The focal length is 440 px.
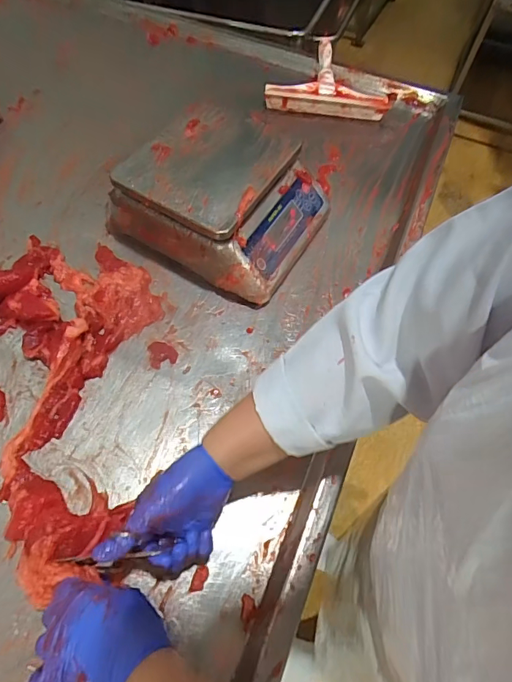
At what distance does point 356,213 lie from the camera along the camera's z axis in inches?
29.05

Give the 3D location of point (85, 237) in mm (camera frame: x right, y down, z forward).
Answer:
(-264, -162, 664)

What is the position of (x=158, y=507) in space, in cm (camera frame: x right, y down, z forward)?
(-8.7, 14.8, 39.3)

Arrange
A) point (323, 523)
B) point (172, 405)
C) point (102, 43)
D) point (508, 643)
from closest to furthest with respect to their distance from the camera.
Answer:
point (508, 643)
point (323, 523)
point (172, 405)
point (102, 43)

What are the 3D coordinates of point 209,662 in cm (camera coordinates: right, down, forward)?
(-4.4, 30.0, 41.9)

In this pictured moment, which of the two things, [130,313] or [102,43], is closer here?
[130,313]

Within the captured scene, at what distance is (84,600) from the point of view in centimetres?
37.3

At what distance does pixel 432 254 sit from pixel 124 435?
0.393 metres

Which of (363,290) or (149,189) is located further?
(149,189)

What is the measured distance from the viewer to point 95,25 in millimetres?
1039

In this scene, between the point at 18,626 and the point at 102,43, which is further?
the point at 102,43

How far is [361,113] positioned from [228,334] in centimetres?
55.8

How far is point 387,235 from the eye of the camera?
69.5 centimetres

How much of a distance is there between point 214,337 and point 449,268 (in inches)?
13.51

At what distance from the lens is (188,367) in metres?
0.575

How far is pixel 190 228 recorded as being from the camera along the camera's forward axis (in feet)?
1.847

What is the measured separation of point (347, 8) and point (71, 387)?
5.720 feet

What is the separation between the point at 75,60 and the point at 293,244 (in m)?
1.028

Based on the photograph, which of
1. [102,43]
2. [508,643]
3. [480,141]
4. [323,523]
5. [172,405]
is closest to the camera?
[508,643]

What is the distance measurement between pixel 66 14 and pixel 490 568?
137.9cm

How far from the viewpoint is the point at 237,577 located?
0.461 metres

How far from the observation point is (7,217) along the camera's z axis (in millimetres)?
665

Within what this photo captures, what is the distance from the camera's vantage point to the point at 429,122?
880mm
